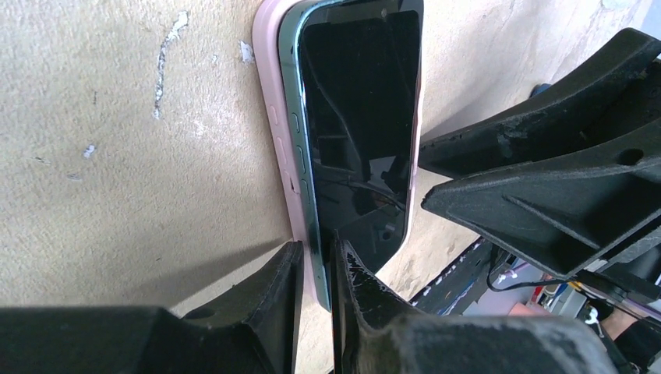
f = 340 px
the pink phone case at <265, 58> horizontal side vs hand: Left.
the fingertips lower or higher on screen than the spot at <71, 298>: Higher.
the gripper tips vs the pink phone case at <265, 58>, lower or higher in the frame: Lower.
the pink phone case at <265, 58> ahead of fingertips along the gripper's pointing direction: 2.0 cm.
